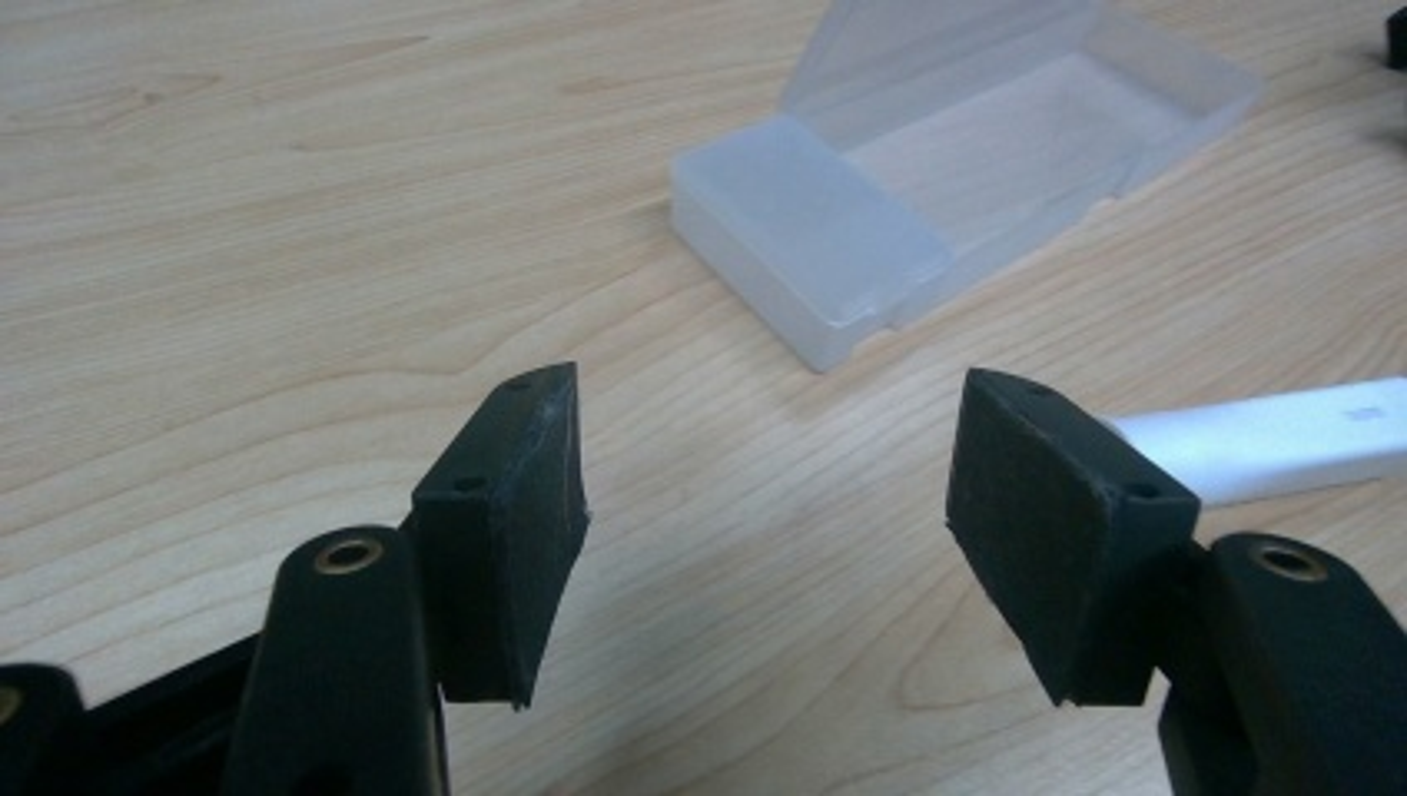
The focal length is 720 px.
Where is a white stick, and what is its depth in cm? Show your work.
Position in the image: (1275, 439)
Endpoints: (1257, 400), (1271, 495)
Apparent size = √((1271 - 1257)² + (495 - 400)²) = 96 px
Actual size ≈ 2.2 cm
Distance = focal length × actual size / apparent size = 720 × 2.2 / 96 = 16.5 cm
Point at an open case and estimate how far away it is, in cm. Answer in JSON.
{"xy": [927, 184], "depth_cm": 23.9}
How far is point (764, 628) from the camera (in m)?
0.151
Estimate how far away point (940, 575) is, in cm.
16.0
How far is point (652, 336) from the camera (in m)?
0.195
